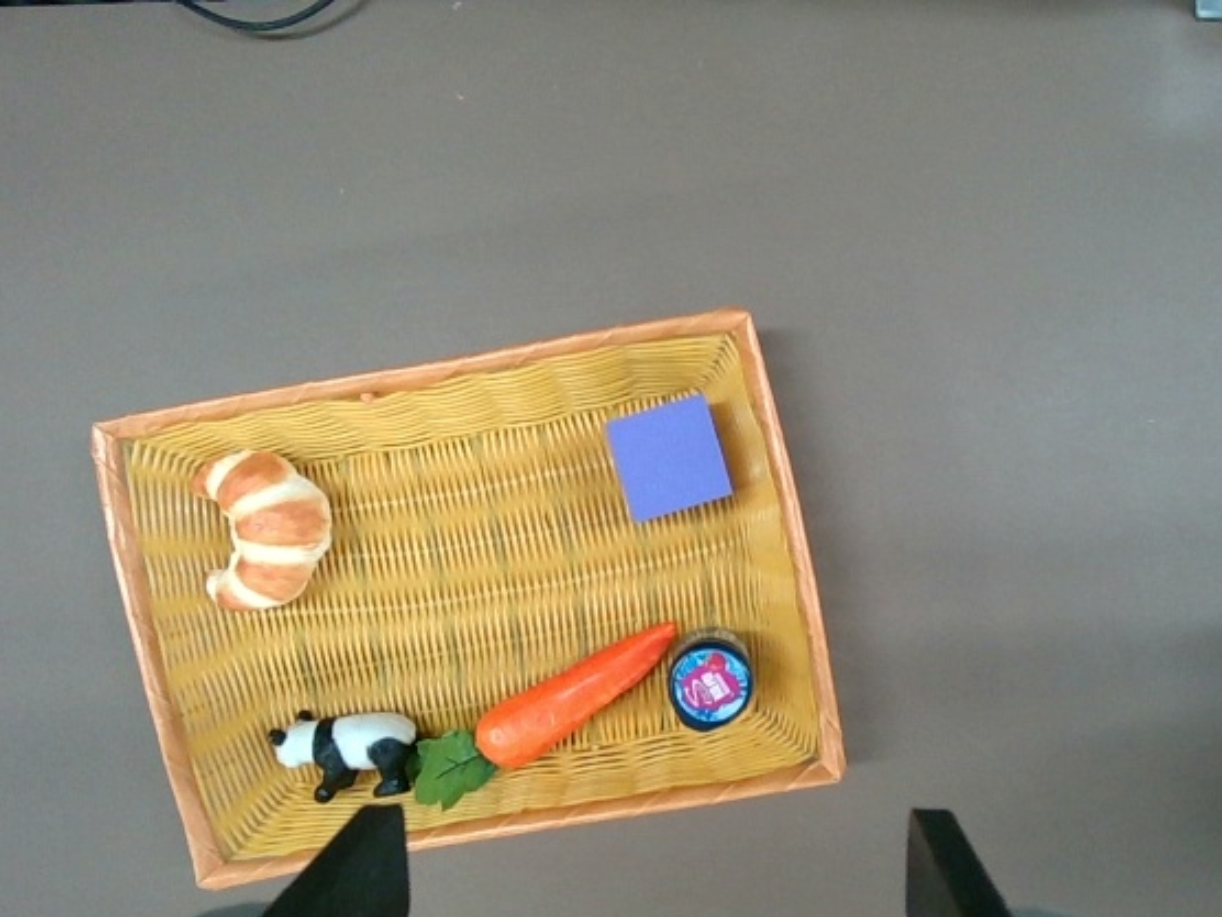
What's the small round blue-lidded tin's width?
About 4.6 centimetres.
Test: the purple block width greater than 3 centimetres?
Yep.
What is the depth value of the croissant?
Around 50.4 centimetres.
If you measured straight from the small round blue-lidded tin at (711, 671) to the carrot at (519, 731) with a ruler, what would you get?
Looks like 13.4 centimetres.
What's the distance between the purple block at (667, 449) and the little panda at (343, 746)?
Close to 27.3 centimetres.
